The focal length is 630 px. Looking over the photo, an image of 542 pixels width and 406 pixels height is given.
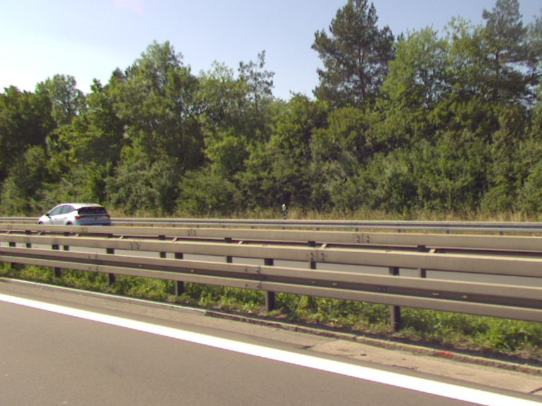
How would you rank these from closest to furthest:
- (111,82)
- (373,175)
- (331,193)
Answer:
(373,175)
(331,193)
(111,82)

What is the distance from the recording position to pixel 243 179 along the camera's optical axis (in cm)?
3638

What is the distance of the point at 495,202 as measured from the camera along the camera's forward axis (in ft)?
81.4

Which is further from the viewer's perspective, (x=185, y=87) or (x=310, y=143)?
(x=185, y=87)

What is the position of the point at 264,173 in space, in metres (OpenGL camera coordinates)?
(-0.34, 1.60, -35.02)

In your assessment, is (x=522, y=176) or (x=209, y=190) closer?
(x=522, y=176)

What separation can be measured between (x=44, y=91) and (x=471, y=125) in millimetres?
43883

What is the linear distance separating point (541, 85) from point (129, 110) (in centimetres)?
2677

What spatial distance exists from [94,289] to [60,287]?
110 cm

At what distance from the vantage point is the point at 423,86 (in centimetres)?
2990

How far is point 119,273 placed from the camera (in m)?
10.2

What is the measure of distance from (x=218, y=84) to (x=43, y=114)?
24549mm

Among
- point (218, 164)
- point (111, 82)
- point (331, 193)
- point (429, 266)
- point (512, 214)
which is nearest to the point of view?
point (429, 266)

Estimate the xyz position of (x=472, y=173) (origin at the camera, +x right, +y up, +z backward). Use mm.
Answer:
(8696, 1227, -26569)

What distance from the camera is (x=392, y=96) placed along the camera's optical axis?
3192cm

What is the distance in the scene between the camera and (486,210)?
81.2ft

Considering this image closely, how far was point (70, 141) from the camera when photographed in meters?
51.6

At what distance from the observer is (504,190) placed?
82.2 ft

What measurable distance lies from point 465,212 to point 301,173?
408 inches

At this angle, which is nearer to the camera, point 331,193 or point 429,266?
point 429,266

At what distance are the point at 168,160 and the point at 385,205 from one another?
18.5 m

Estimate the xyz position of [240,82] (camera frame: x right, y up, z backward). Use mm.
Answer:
(-1884, 7524, -40781)

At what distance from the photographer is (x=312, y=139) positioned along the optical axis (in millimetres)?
34804
